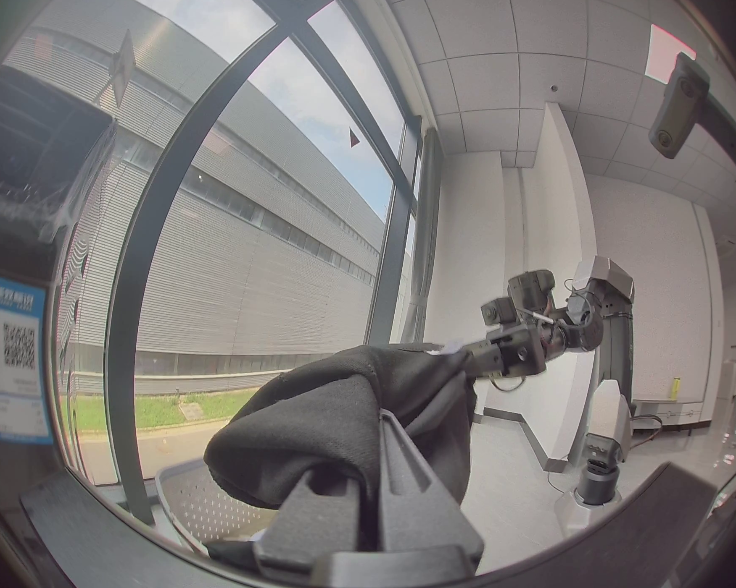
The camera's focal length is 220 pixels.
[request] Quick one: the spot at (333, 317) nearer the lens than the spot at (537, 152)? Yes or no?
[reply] Yes.
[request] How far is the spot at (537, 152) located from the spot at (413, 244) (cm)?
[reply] That's roughly 190 centimeters.
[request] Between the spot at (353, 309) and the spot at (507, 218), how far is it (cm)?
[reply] 199 centimeters
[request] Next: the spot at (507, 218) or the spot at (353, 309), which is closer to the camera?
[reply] The spot at (353, 309) is closer to the camera.
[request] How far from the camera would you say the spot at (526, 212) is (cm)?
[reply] 200 centimeters or so.
